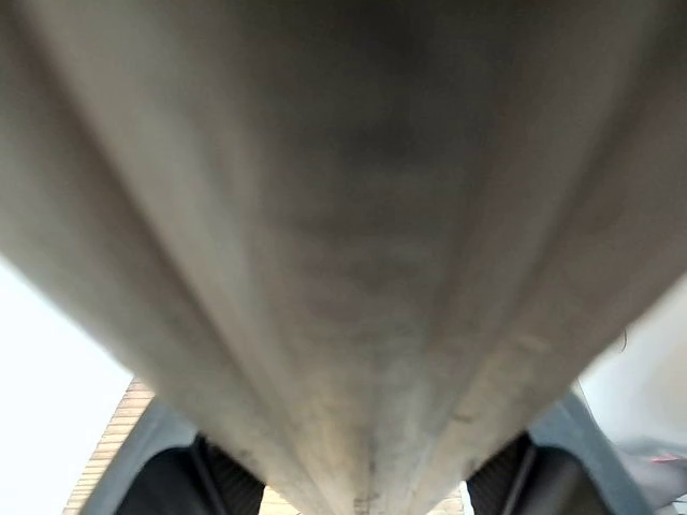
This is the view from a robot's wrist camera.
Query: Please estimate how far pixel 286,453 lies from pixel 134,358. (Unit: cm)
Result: 3.2 cm
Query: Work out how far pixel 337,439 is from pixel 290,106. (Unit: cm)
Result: 5.5 cm
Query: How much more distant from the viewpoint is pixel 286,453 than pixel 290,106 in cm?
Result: 2.4 cm
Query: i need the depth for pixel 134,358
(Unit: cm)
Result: 5.2 cm
